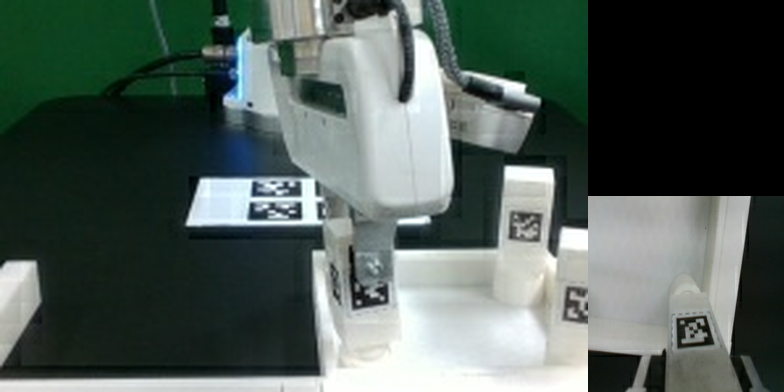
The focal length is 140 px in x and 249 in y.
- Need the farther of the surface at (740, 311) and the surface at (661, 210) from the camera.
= surface at (740, 311)
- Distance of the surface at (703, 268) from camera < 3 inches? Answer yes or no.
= no
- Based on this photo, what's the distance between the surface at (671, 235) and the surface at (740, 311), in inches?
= 3.7
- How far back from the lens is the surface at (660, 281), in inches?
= 5.6
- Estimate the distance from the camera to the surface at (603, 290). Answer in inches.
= 5.4
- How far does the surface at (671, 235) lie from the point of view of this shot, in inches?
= 5.5
